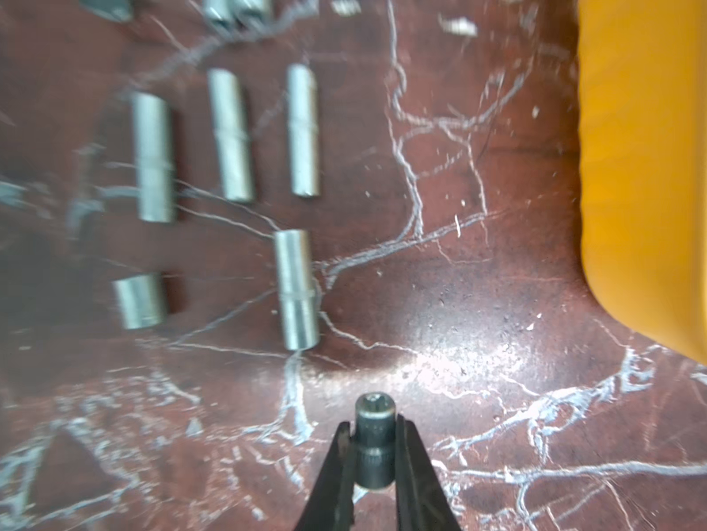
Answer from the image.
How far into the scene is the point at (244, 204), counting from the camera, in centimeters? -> Estimated at 13.5 cm.
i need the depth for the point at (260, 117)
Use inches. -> The depth is 5.1 in.
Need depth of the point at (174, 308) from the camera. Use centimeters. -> Depth: 14.1 cm.
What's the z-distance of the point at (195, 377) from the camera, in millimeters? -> It's about 145 mm away.
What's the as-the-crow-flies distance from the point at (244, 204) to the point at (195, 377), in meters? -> The distance is about 0.079 m.
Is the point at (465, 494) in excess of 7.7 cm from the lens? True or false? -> True
